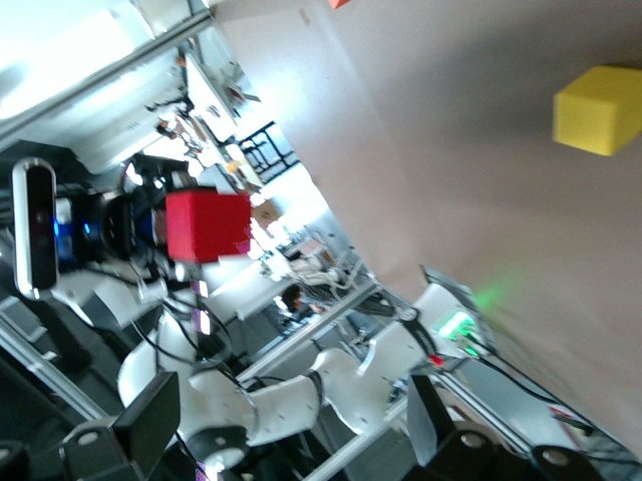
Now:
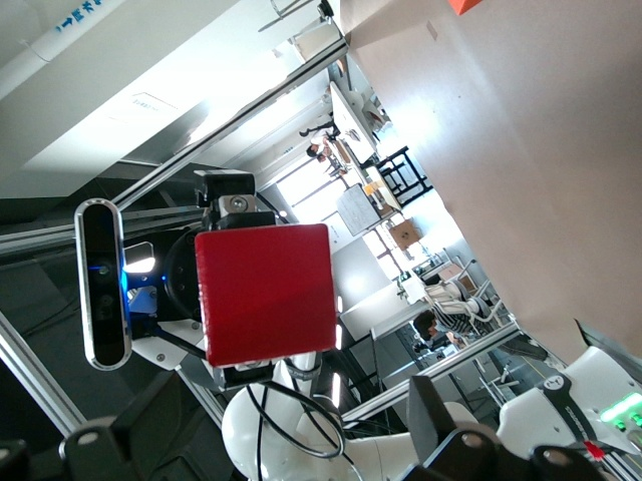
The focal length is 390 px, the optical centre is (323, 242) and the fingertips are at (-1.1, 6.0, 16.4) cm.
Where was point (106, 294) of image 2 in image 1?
[43, 234]
